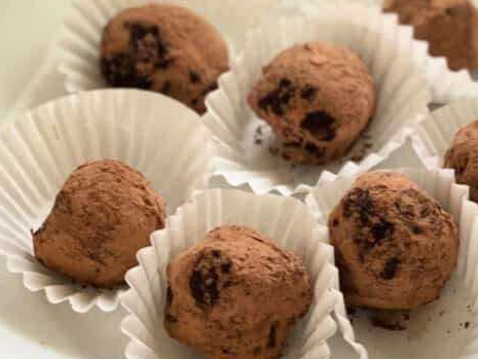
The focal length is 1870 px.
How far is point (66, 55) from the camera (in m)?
0.45
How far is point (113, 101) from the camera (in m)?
0.43
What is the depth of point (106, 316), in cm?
40.7
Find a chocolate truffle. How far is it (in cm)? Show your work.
Position in the image: (236, 297)
Opposite edges: (167, 302), (311, 292)
Span in pixels = √((311 − 167)² + (302 − 292)²) = 144 px
Actual span ≈ 3.0 cm
Depth = focal length × actual span / span in pixels = 1870 × 3.0 / 144 = 39.0 cm
